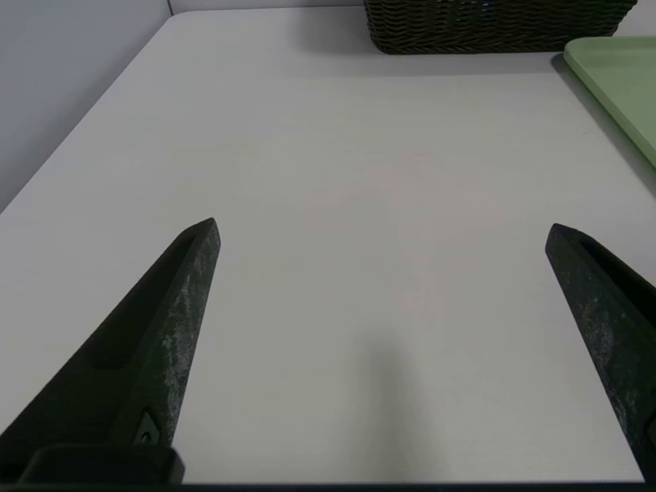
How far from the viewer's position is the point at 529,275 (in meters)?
0.224

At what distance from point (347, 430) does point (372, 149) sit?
0.203 meters

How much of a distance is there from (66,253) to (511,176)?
275mm

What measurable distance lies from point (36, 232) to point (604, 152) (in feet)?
1.226

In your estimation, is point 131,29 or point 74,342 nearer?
point 74,342

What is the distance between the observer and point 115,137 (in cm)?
34.8

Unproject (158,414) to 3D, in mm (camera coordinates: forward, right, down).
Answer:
(80, -30, 30)

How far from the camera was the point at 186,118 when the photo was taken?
36.4 centimetres

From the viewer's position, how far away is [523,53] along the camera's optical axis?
16.56 inches

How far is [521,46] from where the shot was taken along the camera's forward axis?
1.374ft

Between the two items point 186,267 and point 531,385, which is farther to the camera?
point 531,385

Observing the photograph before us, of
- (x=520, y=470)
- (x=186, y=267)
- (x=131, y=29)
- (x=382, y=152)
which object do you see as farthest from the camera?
(x=131, y=29)

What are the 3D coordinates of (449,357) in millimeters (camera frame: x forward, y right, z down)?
(193, 54, 49)

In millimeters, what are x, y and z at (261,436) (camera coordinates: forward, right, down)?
(174, -26, 75)

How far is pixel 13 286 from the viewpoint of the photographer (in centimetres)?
24.1

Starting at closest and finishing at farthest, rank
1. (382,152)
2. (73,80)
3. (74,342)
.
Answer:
1. (74,342)
2. (382,152)
3. (73,80)

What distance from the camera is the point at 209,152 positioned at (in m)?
0.325

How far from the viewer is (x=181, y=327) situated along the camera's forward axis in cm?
9.5

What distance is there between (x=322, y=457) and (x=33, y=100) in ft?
1.103

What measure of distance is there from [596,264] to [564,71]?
1.202 ft

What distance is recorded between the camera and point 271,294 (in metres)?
0.226

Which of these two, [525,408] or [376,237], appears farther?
[376,237]

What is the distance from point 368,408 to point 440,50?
0.368m
